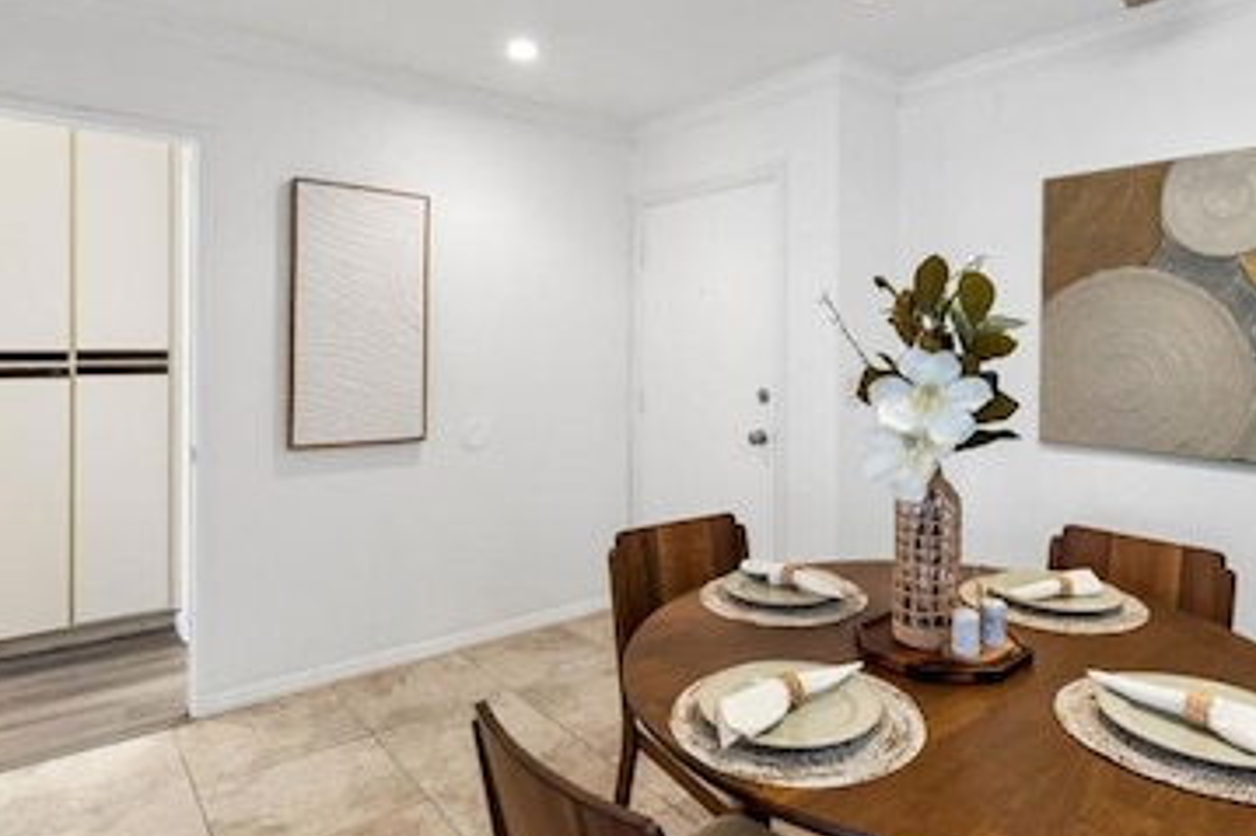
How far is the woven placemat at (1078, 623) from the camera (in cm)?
167.3
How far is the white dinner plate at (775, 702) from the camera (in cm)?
122.4
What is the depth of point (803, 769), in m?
1.13
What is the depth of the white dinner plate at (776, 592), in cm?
179.5
